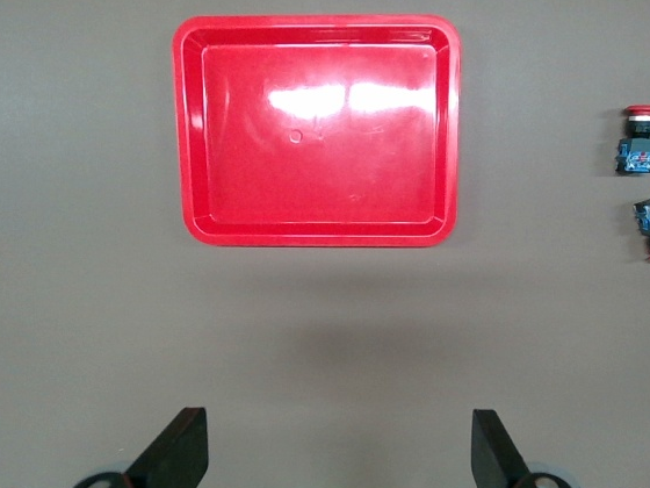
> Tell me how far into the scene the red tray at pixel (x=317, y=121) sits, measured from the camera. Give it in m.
0.552 metres
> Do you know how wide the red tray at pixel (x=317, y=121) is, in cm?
32.9 centimetres
